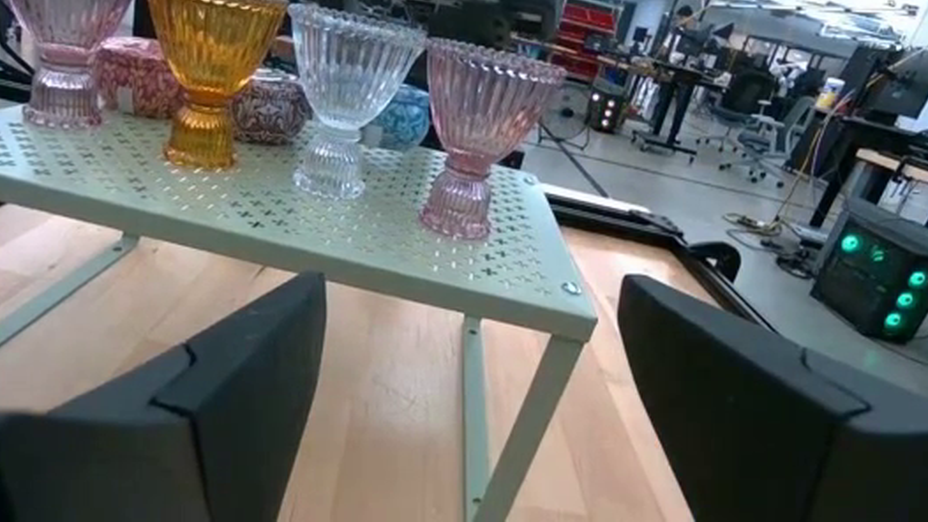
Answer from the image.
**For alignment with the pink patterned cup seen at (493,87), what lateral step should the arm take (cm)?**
right 1.8 centimetres

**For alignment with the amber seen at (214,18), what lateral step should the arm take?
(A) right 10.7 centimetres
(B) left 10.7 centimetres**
(B)

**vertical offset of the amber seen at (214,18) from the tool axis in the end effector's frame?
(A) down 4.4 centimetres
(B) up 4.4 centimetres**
(B)

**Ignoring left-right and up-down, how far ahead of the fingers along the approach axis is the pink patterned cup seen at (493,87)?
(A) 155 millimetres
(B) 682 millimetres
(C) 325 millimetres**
(A)

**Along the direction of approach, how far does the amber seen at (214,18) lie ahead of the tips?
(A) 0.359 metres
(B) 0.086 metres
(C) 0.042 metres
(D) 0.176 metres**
(D)

